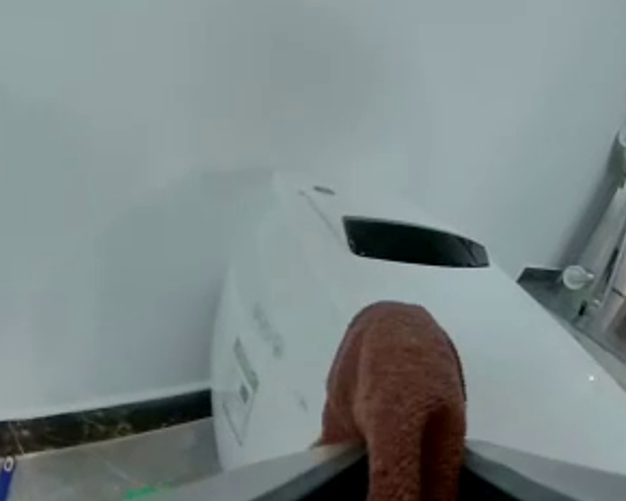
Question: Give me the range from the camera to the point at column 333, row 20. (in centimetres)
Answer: 39.0 cm

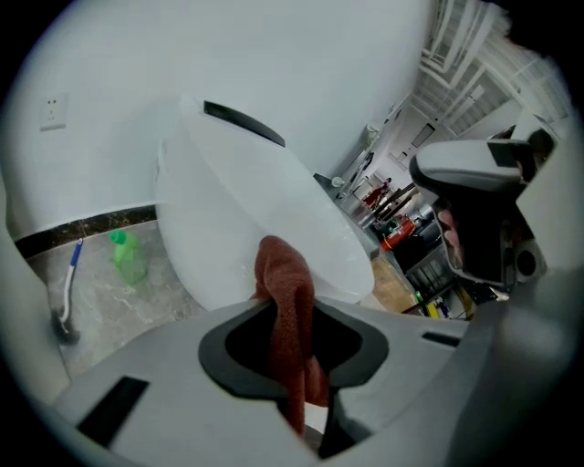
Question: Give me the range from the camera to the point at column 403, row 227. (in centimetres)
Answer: 126.2 cm

